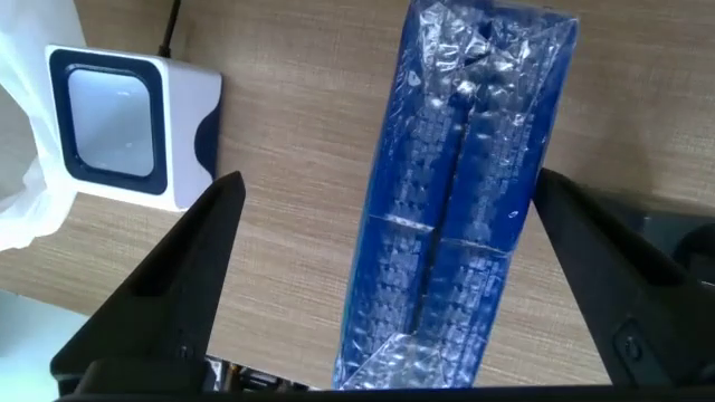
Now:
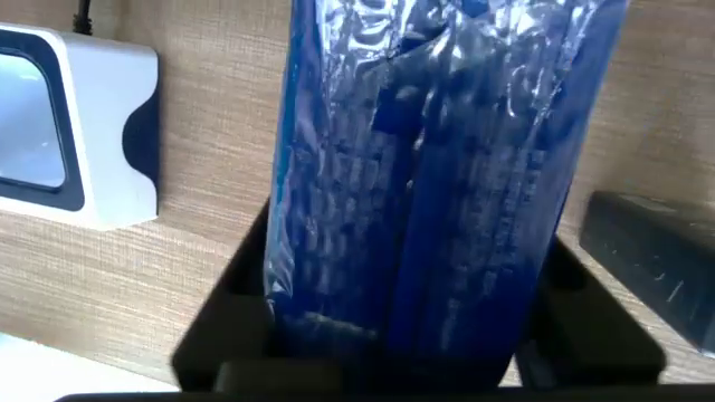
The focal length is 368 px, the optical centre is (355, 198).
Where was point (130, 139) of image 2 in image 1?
[199, 140]
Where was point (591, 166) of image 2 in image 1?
[563, 163]
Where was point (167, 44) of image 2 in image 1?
[228, 67]
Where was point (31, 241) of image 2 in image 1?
[101, 229]
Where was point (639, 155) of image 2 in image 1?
[600, 154]
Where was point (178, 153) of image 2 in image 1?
[231, 154]
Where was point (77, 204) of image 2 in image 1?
[161, 189]
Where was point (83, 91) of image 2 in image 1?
[173, 101]
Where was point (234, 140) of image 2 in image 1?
[278, 143]
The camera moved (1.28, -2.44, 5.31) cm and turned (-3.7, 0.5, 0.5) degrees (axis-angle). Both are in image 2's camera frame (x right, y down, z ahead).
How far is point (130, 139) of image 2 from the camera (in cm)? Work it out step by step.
In image 1: (199, 140)
Lens distortion: small
With the camera's turn undone = (199, 140) rotated by (3.7, -0.5, -0.5) degrees = (193, 117)
Parallax in x = 193 - 130 = 63 px
Pixels from centre = 193 - 355 = -162 px
Depth = (focal length × move right - pixels from centre × move ahead) / parallax = (368 × 1.28 - (-162) × 5.31) / 63 = (471.04 - (-860.22)) / 63 = 1331.26 / 63 = 21.1 cm
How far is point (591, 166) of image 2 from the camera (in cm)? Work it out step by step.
In image 1: (563, 163)
Lens distortion: small
With the camera's turn undone = (563, 163) rotated by (3.7, -0.5, -0.5) degrees = (560, 137)
Parallax in x = 560 - 591 = -31 px
Pixels from centre = 560 - 355 = 205 px
Depth = (focal length × move right - pixels from centre × move ahead) / parallax = (368 × 1.28 - 205 × 5.31) / (-31) = (471.04 - 1088.55) / (-31) = -617.51 / (-31) = 19.9 cm
